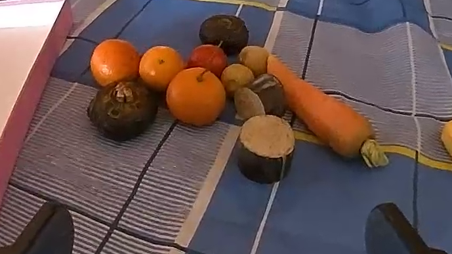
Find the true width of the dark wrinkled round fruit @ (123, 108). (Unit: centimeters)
approx. 4.5 cm
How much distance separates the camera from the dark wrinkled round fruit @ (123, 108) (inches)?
approx. 10.4 in
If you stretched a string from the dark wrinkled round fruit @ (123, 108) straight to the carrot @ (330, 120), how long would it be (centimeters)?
approx. 13.9 cm
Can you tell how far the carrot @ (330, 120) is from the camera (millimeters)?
approx. 261 mm
